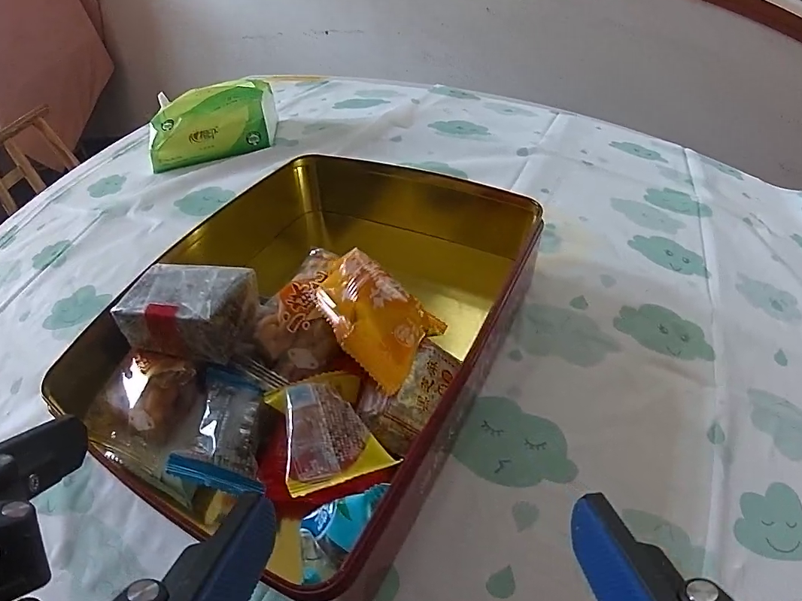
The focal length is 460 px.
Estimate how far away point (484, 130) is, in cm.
44.6
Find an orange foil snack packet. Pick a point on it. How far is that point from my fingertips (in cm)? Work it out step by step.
Where the fingertips would meet: at (424, 496), depth ~ 12.9 cm
Orange foil snack packet: at (377, 322), depth ~ 18.4 cm
Forward = object depth - fingertip depth = 18.4 - 12.9 = 5.5 cm
Right of the fingertips ~ -1.9 cm
Down from the fingertips ~ -5.5 cm
Total distance = sqrt(forward**2 + right**2 + down**2) = sqrt(5.5**2 + (-1.9)**2 + (-5.5)**2) = 8.0 cm
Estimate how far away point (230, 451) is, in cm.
17.0
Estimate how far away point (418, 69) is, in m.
1.130
